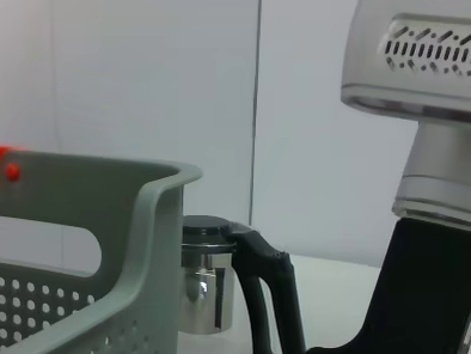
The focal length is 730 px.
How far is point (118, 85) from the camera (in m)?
0.670
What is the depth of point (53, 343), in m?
0.214
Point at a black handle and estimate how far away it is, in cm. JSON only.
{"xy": [257, 260], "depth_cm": 50.5}
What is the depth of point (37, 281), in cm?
39.0
